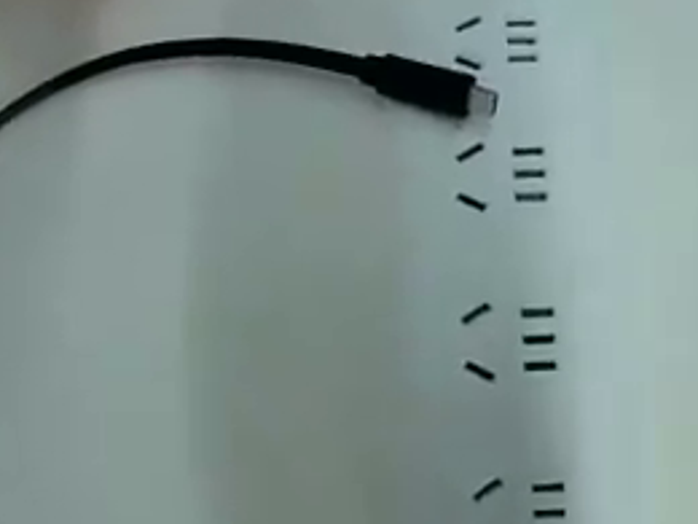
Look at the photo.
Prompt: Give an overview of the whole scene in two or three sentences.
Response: A black cable curves in from the left and ends in a plug with a metal tip near the upper right. Behind it is a pale surface with groups of short dark slots running down the right side, resembling the outlets of a power strip. The surface is plain apart from soft shading.

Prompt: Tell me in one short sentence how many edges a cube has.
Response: A cube has twelve edges.

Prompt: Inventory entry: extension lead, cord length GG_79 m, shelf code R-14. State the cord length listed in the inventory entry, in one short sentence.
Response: The listed cord length is GG_79 m.

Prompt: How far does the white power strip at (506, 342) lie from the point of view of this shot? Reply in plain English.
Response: The camera depth at the white power strip at (506, 342) is 0.128 m.

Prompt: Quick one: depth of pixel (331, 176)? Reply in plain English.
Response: Pixel (331, 176) appears at a camera distance of 0.150 m.

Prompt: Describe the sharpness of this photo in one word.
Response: Blurry

